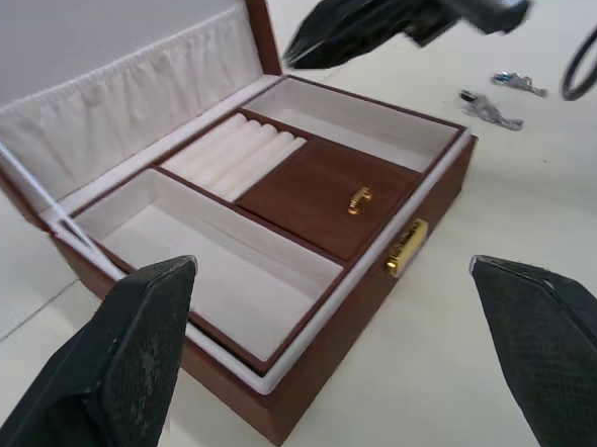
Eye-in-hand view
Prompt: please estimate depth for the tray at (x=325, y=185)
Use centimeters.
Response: 23 cm

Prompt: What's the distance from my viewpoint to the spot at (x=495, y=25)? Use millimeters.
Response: 168 mm

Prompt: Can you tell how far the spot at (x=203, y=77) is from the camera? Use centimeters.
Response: 31 cm

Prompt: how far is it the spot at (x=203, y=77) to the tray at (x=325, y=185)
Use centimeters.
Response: 15 cm

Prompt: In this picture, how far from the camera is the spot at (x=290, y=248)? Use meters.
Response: 0.20 m

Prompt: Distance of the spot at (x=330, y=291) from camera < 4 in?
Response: no

